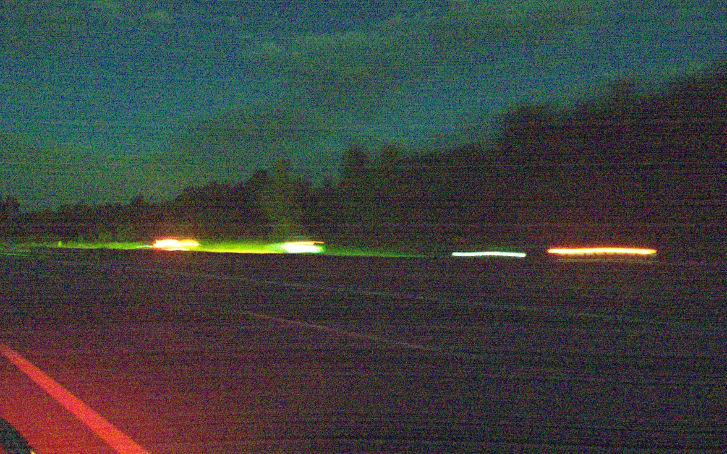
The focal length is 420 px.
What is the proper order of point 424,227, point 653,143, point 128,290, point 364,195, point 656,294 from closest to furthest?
point 656,294 → point 128,290 → point 653,143 → point 424,227 → point 364,195

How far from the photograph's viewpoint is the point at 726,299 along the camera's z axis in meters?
7.41

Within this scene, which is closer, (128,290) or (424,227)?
(128,290)

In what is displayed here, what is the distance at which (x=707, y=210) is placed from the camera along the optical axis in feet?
89.0

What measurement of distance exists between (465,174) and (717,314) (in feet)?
87.3

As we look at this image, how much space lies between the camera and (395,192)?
1479 inches

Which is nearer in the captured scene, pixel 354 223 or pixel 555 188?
pixel 555 188

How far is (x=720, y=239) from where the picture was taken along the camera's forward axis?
24540 millimetres

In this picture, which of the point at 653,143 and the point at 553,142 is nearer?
the point at 653,143

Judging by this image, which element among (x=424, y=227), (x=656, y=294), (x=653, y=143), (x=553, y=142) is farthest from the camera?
(x=424, y=227)

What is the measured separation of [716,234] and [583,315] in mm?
23745

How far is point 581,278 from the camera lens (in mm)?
8833

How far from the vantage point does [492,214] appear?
3604 centimetres

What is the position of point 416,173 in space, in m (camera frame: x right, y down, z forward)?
(4.58, -4.53, 37.06)

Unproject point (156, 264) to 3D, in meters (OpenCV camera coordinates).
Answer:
(-10.48, 1.85, 20.78)

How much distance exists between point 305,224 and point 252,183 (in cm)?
2591

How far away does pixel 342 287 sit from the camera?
12.2 m

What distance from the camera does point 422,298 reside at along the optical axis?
997 centimetres

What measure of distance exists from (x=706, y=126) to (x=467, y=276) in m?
24.0

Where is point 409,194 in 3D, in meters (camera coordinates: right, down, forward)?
(4.35, -3.04, 40.59)

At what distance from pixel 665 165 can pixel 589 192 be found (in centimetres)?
479

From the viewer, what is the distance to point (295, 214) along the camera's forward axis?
50326 millimetres

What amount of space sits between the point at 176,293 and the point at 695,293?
11.6 m
